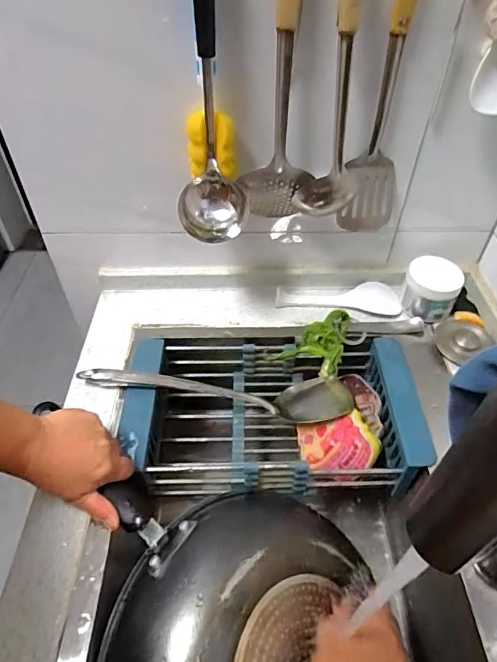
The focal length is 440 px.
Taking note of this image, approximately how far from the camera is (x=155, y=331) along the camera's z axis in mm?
659

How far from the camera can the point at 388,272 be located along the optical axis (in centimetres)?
70.8

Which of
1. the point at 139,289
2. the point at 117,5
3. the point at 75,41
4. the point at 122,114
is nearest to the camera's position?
the point at 117,5

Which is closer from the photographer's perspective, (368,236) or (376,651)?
(376,651)

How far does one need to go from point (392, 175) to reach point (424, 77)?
121mm

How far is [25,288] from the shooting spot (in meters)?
1.934

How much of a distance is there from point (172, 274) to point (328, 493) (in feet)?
1.376

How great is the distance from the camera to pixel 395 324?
66.9 cm

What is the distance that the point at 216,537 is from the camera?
1.546ft

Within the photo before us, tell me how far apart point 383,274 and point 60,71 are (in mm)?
542

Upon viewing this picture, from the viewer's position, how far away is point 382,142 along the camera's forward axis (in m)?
0.541

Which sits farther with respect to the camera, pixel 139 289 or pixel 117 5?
pixel 139 289

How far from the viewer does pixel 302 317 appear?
67.8 cm

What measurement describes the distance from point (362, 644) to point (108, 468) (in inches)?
10.95

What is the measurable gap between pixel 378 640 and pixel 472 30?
1.984ft

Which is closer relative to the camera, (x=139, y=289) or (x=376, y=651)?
(x=376, y=651)

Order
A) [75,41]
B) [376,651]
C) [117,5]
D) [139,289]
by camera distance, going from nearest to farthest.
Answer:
[376,651], [117,5], [75,41], [139,289]

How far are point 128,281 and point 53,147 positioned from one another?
0.791 ft

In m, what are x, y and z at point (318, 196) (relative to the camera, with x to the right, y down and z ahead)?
(0.089, -0.172, 0.542)

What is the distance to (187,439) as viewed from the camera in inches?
24.96

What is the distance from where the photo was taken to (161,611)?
0.424 metres

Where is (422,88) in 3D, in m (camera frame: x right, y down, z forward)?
(0.205, -0.287, 0.490)

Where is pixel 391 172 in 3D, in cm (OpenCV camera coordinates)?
(18.8, -21.0, 55.9)
